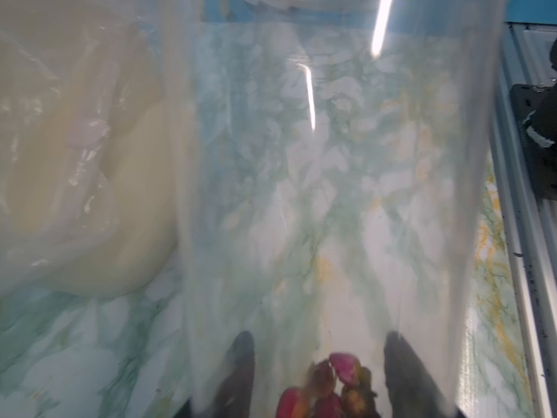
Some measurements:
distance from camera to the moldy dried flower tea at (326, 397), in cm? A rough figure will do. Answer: ~7 cm
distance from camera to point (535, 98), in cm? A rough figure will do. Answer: ~32 cm
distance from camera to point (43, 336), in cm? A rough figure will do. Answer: ~28 cm
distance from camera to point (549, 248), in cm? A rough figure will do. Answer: ~23 cm
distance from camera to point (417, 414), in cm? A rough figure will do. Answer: ~6 cm
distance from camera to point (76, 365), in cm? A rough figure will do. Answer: ~26 cm
